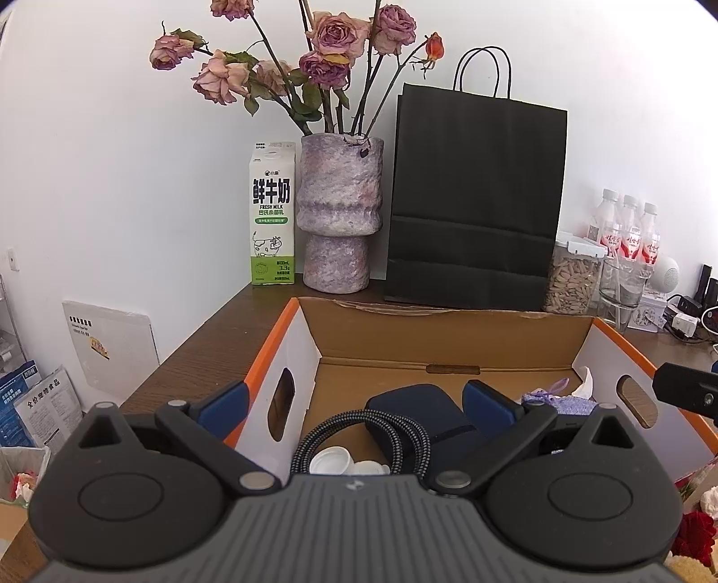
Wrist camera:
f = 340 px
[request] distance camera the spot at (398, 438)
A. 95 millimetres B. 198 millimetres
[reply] B
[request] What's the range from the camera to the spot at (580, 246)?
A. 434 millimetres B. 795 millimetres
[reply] A
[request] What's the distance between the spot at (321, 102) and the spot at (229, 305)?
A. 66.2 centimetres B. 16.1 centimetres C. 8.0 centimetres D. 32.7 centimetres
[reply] D
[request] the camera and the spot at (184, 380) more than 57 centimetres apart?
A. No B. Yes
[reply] A
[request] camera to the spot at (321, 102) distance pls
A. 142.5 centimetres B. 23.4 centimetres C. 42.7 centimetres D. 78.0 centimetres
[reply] C
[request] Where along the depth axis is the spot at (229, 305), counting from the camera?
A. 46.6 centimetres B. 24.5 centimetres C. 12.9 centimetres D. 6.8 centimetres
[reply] A
